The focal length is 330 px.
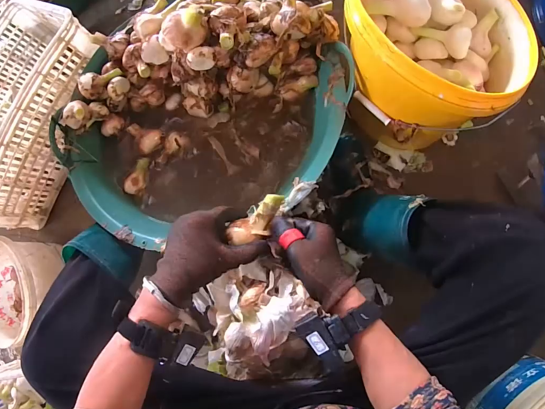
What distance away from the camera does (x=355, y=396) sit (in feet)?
1.193

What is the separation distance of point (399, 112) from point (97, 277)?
1.825 feet

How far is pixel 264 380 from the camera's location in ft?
1.691

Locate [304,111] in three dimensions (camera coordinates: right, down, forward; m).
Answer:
(0.064, -0.184, 0.630)

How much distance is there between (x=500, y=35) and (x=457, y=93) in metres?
0.246

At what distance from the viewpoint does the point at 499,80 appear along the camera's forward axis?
0.448 meters

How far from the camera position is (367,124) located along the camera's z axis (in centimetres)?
70.3

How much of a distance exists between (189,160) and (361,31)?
0.397 meters

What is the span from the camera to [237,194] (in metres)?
0.615

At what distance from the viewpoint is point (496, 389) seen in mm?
431

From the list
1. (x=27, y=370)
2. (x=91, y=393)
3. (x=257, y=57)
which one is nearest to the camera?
(x=91, y=393)

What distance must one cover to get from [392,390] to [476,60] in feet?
1.697

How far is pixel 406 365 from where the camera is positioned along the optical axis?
0.312m

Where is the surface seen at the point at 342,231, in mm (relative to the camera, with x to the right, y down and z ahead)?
(134, 50, 615)

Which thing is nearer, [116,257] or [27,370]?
[27,370]

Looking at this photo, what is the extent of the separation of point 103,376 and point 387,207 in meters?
0.451

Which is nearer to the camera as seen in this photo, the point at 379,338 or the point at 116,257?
the point at 379,338

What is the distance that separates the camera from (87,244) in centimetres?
48.6

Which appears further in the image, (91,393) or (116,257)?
(116,257)

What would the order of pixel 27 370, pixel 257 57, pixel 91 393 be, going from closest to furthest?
pixel 91 393 < pixel 27 370 < pixel 257 57

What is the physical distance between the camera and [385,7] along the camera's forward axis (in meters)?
0.409

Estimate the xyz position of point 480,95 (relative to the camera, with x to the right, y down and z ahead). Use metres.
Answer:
(0.274, -0.152, 0.355)

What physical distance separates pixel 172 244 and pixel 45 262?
0.478 meters
